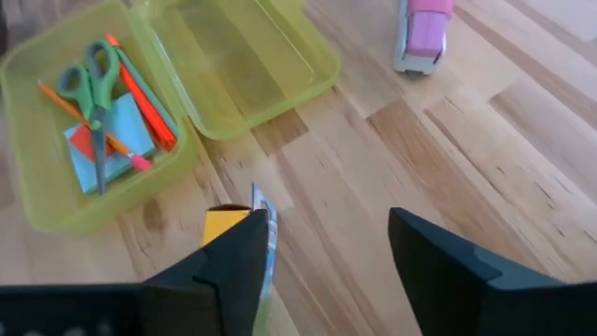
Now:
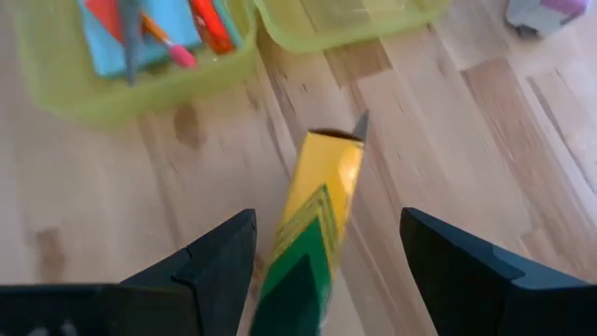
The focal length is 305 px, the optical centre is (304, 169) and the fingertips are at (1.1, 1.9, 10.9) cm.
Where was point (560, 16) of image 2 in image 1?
[430, 59]
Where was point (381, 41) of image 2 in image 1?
[297, 110]
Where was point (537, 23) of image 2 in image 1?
[418, 66]
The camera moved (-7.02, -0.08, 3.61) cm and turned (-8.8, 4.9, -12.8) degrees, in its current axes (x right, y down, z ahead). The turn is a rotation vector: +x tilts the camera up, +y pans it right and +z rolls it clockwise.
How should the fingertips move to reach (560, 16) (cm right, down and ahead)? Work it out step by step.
Same point in image 1: (430, 59)
Lens distortion: small
Without the rotation = (430, 59) rotated by (8.8, -4.9, 12.8) degrees = (434, 38)
Disparity in x = 434 - 560 = -126 px
Pixels from centre = 434 - 304 = 130 px
Depth = (focal length * move right - pixels from centre * move ahead) / disparity = (305 * (-7.02) - 130 * 3.61) / (-126) = (-2141.1 - 469.3) / (-126) = -2610.4 / (-126) = 20.7 cm
Right of the camera ≈ 17.6 cm
Down from the camera ≈ -10.5 cm
Offset = (right, down, depth) - fingertips = (17.6, -10.5, 20.7) - (1.1, 1.9, 10.9) = (16.5, -12.4, 9.8) cm
Between the fingers? no
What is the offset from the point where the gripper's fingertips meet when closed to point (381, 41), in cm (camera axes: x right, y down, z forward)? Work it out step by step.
Same point in image 1: (297, 110)
Lens distortion: small
Without the rotation = (297, 110) rotated by (8.8, -4.9, 12.8) degrees = (289, 56)
Disparity in x = 289 - 381 = -92 px
Pixels from centre = 289 - 304 = -15 px
Depth = (focal length * move right - pixels from centre * move ahead) / disparity = (305 * (-7.02) - (-15) * 3.61) / (-92) = (-2141.1 - (-54.15)) / (-92) = -2086.95 / (-92) = 22.7 cm
Right of the camera = (x - centre x) * depth / focal length = (381 - 304) * 22.7 / 305 = 5.7 cm
Down from the camera = (y - centre y) * depth / focal length = (41 - 169) * 22.7 / 305 = -9.5 cm
Offset = (right, down, depth) - fingertips = (5.7, -9.5, 22.7) - (1.1, 1.9, 10.9) = (4.6, -11.4, 11.8) cm
Between the fingers? no
